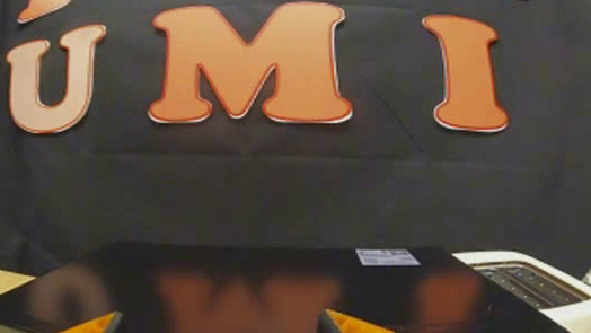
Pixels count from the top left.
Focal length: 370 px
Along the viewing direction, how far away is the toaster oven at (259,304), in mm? 196 mm.
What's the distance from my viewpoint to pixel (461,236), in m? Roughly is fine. 0.65 m.
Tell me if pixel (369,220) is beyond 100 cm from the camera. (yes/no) No.
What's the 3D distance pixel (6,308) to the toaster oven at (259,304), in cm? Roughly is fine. 15 cm.
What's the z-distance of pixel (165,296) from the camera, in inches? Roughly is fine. 8 in.
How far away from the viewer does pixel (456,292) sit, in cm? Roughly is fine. 21 cm.
